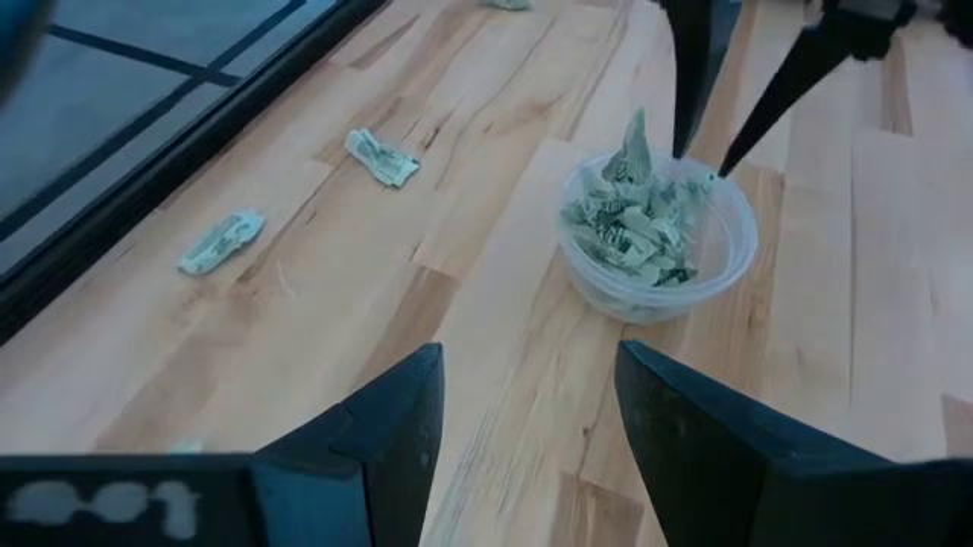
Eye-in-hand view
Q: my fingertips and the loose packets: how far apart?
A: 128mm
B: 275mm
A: B: 275mm
